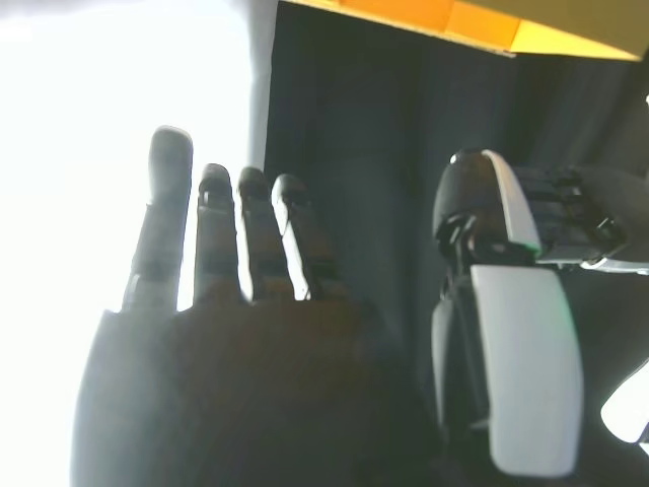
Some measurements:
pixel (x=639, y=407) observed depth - 16.2 inches
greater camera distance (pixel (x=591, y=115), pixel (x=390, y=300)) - pixel (x=390, y=300)
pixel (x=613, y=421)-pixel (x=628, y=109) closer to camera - pixel (x=613, y=421)
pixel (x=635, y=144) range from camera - 20.5 inches
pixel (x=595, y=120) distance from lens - 22.0 inches
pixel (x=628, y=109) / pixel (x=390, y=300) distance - 27.1 inches
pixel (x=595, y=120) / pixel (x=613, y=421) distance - 20.1 inches
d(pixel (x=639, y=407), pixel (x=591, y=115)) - 19.5 inches
